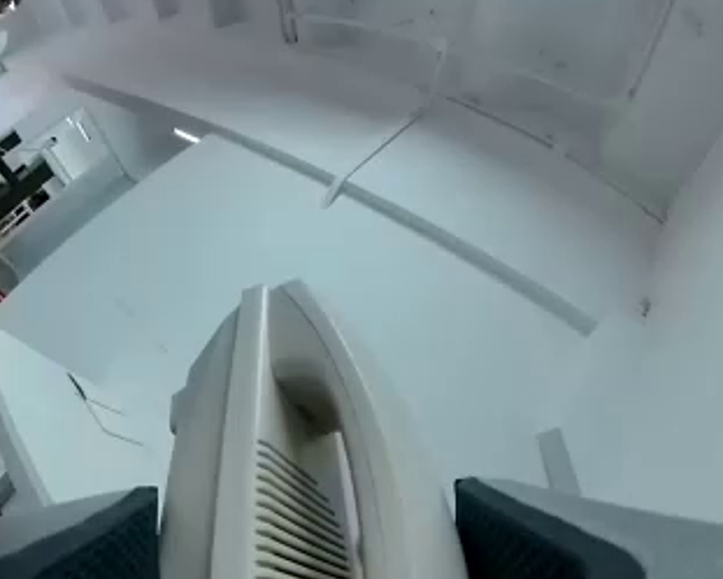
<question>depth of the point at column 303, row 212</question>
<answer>About 5.4 feet.</answer>
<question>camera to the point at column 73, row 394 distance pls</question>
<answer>About 2.7 feet.</answer>
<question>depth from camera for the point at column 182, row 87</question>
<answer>About 7.9 feet.</answer>
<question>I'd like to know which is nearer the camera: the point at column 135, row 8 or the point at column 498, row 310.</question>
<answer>The point at column 498, row 310.</answer>
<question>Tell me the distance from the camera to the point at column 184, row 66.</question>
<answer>About 8.9 feet.</answer>
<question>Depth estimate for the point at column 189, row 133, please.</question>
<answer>About 7.6 feet.</answer>
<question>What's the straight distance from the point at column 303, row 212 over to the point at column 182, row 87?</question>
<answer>About 6.2 feet.</answer>
